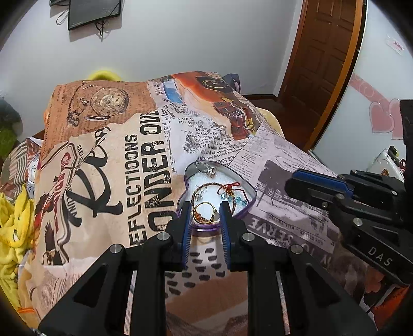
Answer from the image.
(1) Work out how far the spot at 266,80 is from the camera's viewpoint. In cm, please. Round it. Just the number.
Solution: 175
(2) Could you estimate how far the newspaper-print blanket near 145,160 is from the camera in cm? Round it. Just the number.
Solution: 24
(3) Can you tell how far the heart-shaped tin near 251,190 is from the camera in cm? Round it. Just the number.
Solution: 20
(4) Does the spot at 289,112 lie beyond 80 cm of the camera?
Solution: Yes
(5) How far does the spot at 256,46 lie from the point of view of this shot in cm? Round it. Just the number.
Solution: 131
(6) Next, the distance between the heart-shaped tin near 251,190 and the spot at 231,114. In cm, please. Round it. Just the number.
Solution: 26
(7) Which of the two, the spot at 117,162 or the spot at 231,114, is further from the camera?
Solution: spot at 231,114
